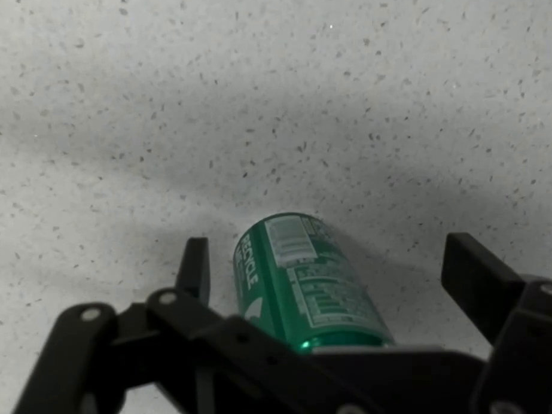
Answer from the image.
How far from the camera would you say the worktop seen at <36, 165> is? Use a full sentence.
In this image, the depth of the worktop seen at <36, 165> is roughly 18.9 cm.
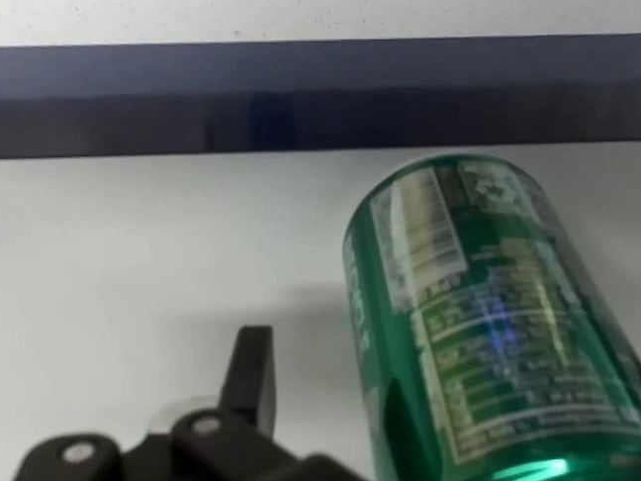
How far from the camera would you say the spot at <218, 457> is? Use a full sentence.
In this image, the depth of the spot at <218, 457> is roughly 10.6 cm.
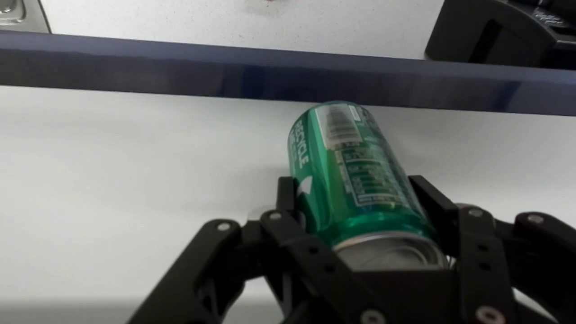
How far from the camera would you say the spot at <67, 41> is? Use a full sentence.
In this image, the depth of the spot at <67, 41> is roughly 22.3 cm.
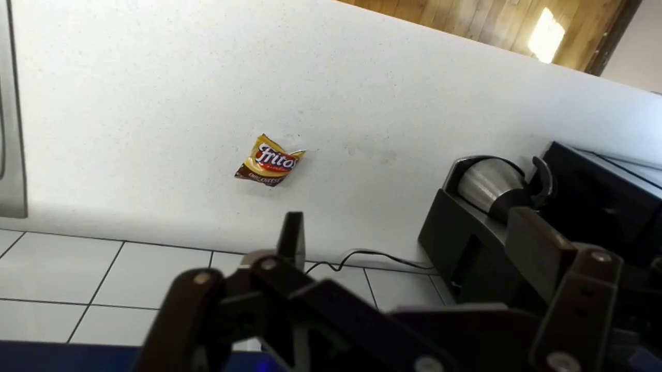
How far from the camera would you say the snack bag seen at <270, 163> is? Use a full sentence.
In this image, the depth of the snack bag seen at <270, 163> is roughly 82.2 cm.
